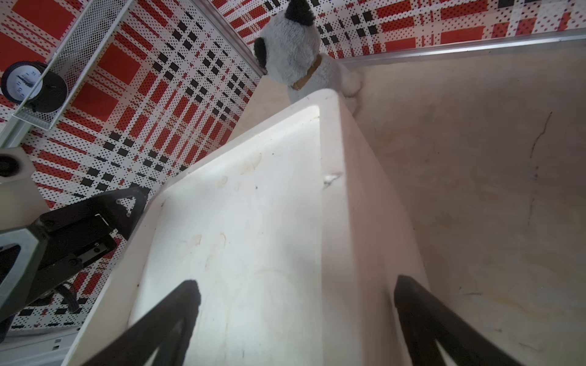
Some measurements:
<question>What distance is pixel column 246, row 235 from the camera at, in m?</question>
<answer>Pixel column 246, row 235 sits about 0.167 m away.</answer>
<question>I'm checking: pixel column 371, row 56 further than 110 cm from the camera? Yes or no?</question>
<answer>no</answer>
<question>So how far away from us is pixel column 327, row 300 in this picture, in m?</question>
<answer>Depth: 0.079 m.</answer>
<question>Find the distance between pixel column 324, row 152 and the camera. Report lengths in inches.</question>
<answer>Estimated at 4.7 in.</answer>
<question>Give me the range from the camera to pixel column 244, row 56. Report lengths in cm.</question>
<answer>It's about 76.9 cm away.</answer>
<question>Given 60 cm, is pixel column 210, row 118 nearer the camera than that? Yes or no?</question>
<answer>no</answer>
